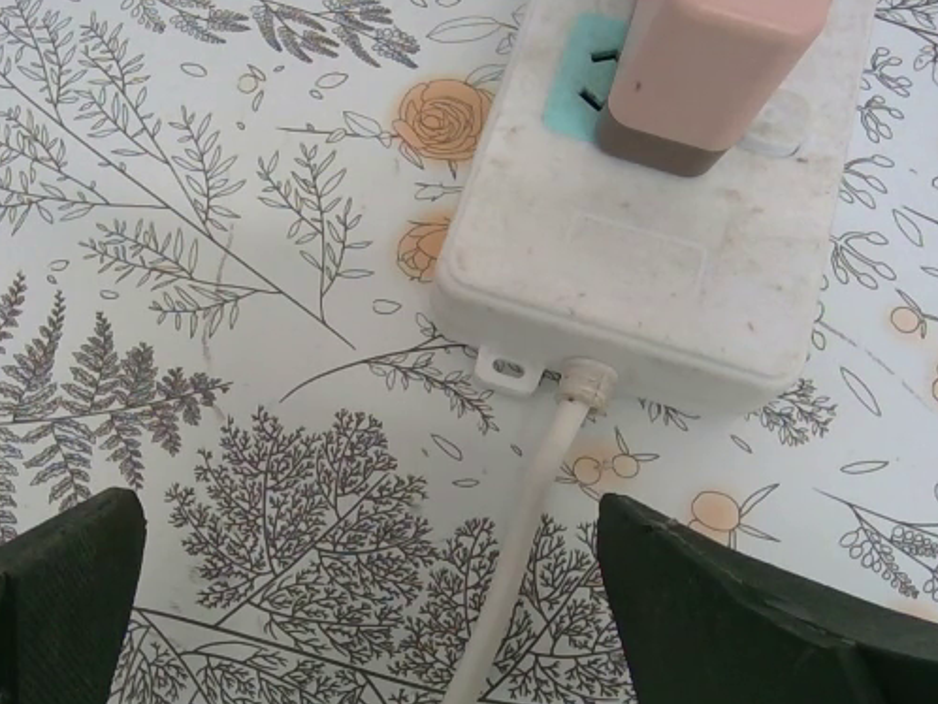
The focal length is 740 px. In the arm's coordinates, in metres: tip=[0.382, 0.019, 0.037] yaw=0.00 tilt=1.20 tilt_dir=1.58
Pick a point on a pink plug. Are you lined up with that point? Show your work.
Pink plug: pixel (716, 55)
Where the gripper would land if it went straight down: (368, 528)
Offset right in the image ≈ 0.061 m
Offset up in the image ≈ 0.069 m
Image right, in the arm's axes = (cos(yaw), sin(yaw)) = (cos(0.00), sin(0.00)) = (1.000, 0.000)
Image up, in the arm's axes = (-sin(yaw), cos(yaw)) = (0.000, 1.000)
Move = offset right × image right + offset up × image up = 0.061 × (1.000, 0.000) + 0.069 × (0.000, 1.000) = (0.061, 0.069) m
Target = tip + move = (0.382, 0.019) + (0.061, 0.069) = (0.443, 0.088) m
Length of the move = √(0.061² + 0.069²) = 0.092 m
Lined up (within 0.02 m)? 0.092 ≥ 0.02, so no
